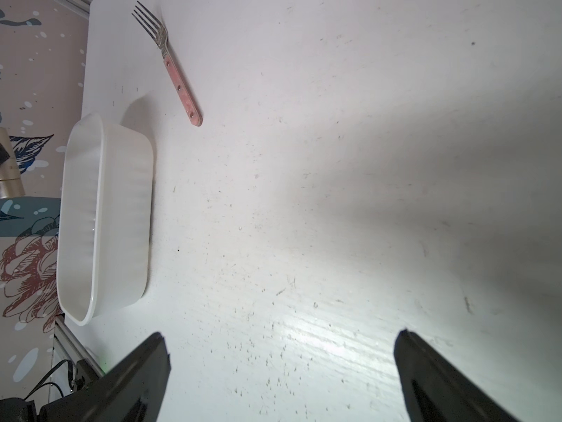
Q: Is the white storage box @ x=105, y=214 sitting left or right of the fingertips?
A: left
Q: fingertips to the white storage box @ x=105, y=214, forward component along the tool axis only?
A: 17.2cm
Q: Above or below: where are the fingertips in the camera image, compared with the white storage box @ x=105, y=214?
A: below
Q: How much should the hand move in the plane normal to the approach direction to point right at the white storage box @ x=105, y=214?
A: left by 20.1cm, down by 3.7cm
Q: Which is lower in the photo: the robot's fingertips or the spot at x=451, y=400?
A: the spot at x=451, y=400
